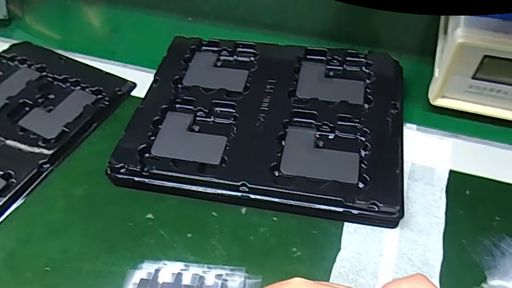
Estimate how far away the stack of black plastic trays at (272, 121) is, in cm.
38.7
